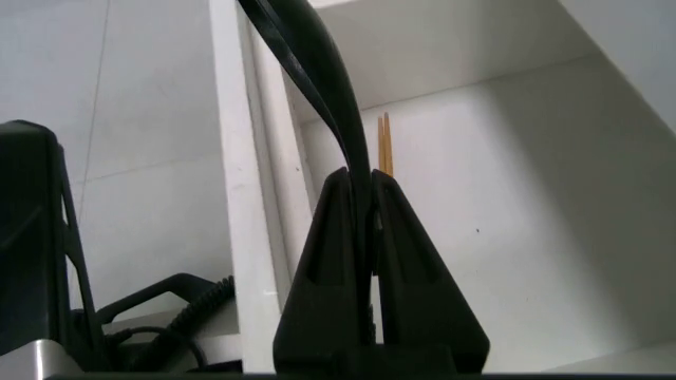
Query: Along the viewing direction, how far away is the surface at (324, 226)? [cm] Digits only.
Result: 9.4
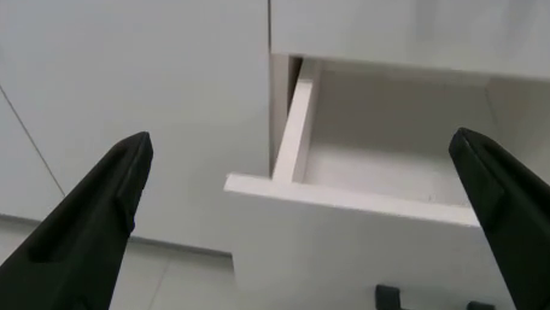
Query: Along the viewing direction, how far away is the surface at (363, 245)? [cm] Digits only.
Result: 31.3
